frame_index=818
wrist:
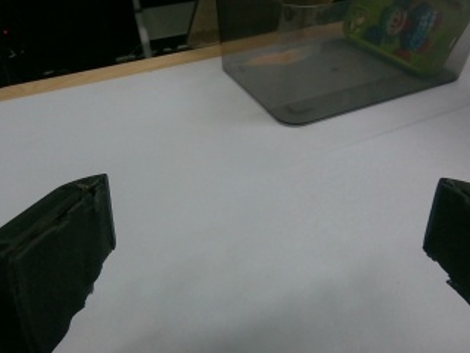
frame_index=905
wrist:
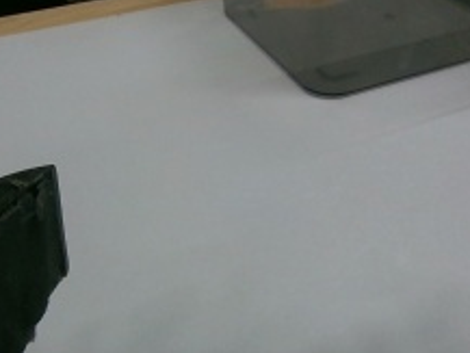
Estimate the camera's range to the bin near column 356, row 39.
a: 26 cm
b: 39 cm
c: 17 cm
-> a
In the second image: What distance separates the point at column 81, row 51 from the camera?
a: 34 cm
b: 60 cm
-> a
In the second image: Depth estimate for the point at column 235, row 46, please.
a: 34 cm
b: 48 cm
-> a
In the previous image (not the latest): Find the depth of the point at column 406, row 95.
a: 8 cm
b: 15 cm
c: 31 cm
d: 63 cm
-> c
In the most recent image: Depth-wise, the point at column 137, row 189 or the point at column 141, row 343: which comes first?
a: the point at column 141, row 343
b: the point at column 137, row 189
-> a
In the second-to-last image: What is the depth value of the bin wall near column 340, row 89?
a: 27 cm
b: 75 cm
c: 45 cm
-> a
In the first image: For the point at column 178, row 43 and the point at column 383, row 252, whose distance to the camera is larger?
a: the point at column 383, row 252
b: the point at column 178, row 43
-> b
